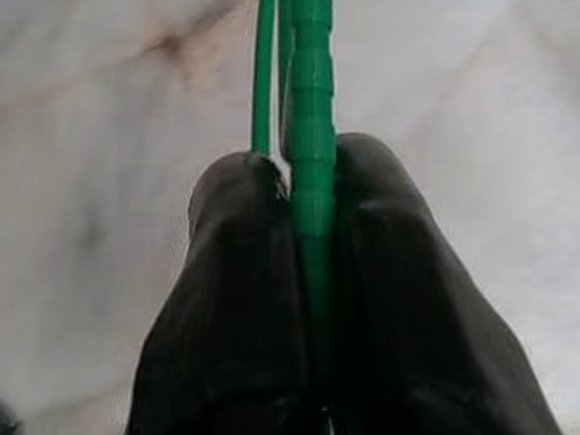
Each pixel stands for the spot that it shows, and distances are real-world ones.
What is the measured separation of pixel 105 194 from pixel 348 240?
61.3cm

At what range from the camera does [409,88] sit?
64.9 centimetres

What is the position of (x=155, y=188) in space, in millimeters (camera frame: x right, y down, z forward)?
(-134, -29, 647)

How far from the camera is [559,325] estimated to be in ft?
2.114

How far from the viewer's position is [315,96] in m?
0.081

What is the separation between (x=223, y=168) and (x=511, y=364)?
4.4 centimetres

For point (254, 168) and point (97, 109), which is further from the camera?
point (97, 109)

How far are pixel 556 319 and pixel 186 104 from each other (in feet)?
1.329

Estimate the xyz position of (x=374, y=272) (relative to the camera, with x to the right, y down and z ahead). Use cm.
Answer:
(0.8, 0.5, 6.5)

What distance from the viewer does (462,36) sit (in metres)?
0.649

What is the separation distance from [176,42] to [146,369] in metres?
0.630

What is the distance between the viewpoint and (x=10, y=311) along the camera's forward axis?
651 millimetres

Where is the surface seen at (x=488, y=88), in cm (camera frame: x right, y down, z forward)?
(18.8, -12.5, 64.9)

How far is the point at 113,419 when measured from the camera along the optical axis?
0.643m

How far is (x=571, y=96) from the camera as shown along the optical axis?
2.123ft

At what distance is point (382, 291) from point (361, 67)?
0.607m

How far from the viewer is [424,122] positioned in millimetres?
649

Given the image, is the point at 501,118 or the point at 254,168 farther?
the point at 501,118

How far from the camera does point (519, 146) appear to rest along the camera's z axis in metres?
0.648

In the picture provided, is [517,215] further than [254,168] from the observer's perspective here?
Yes

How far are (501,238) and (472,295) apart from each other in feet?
1.992
